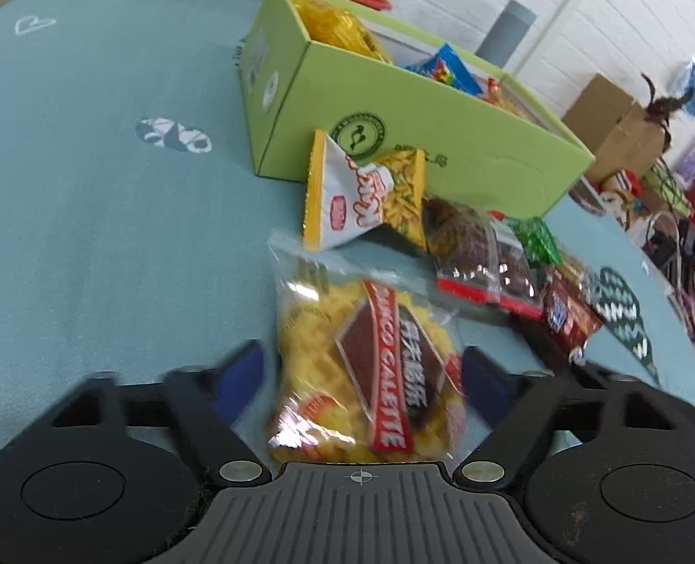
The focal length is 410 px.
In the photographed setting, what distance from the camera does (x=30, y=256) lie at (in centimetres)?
14.3

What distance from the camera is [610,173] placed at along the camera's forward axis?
0.875m

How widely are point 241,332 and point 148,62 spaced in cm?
25.3

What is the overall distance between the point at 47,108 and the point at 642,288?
634mm

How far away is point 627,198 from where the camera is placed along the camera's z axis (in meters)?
0.803

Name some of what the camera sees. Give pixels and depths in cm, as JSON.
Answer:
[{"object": "red-brown pack", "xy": [572, 312], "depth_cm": 25.7}, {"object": "brown snack bag", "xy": [474, 252], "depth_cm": 23.3}, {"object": "yellow-white packet", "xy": [358, 191], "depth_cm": 22.1}, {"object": "green box", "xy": [441, 142], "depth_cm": 25.8}, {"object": "green sweet", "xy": [540, 237], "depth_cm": 27.5}]

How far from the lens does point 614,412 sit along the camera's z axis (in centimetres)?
7.1

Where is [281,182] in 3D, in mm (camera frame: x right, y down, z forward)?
(-41, -62, 248)

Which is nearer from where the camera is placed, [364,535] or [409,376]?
[364,535]

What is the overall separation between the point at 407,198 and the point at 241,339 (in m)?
0.130

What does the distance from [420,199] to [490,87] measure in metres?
0.207

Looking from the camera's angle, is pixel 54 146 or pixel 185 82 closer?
pixel 54 146

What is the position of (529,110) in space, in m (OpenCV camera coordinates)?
(0.189, -0.177, 0.372)

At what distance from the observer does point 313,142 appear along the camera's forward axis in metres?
0.232

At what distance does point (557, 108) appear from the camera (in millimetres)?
885

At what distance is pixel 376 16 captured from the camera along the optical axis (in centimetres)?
31.5

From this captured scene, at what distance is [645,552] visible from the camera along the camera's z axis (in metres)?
0.036

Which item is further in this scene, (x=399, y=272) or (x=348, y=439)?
(x=399, y=272)
